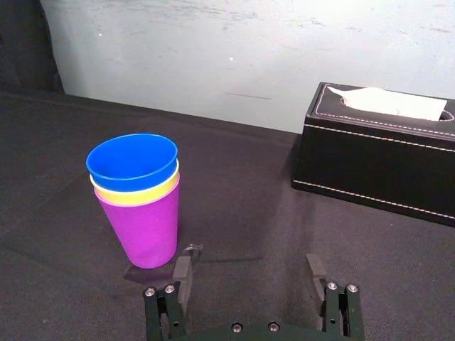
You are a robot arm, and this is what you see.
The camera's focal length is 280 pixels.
Q1. Determine whether the blue plastic cup at (x=135, y=161) or the yellow-green cup at (x=135, y=198) is closer to the camera.
a. the blue plastic cup
b. the yellow-green cup
A1. b. the yellow-green cup

Q2. Grasp planning: width of the blue plastic cup at (x=135, y=161)?
a. 10.8 cm
b. 5.9 cm
A2. b. 5.9 cm

